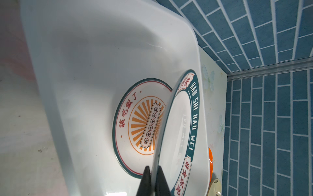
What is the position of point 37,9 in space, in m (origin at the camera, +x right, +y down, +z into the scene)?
(-0.133, -0.106, 0.128)

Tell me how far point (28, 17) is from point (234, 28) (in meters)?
0.45

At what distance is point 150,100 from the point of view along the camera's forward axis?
0.739ft

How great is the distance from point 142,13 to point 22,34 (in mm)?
139

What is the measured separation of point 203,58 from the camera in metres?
0.40

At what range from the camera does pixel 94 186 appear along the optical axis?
0.541 feet

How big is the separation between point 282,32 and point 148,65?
1.380 ft

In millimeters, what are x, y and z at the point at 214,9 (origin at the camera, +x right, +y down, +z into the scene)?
(156, -228, 276)

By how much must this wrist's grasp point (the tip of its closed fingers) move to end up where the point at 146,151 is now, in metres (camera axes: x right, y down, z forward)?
(-0.011, 0.032, 0.124)

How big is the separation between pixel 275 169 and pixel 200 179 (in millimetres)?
449

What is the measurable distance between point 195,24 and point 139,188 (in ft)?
1.31

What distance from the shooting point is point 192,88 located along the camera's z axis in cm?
17.3

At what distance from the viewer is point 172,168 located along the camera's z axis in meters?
0.17

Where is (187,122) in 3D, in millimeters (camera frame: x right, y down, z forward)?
(61, 26, 190)

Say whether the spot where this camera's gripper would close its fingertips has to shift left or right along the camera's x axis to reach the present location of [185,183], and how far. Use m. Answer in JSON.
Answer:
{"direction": "right", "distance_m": 0.057}

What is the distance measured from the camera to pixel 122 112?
188 mm

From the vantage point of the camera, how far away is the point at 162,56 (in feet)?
0.78

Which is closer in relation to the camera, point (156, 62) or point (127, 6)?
point (127, 6)

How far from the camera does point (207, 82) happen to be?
1.385 feet

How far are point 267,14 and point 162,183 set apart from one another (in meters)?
0.43

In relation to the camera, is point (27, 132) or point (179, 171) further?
point (179, 171)

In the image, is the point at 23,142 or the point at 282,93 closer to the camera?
the point at 23,142

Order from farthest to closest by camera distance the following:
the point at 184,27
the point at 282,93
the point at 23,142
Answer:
the point at 282,93
the point at 184,27
the point at 23,142

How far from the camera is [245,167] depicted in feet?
1.73

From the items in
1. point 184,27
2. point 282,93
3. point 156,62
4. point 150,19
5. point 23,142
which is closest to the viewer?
point 23,142

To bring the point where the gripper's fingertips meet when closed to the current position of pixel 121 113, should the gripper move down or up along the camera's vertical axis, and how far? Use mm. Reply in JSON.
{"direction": "up", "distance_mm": 40}

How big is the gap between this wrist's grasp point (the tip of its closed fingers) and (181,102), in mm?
102
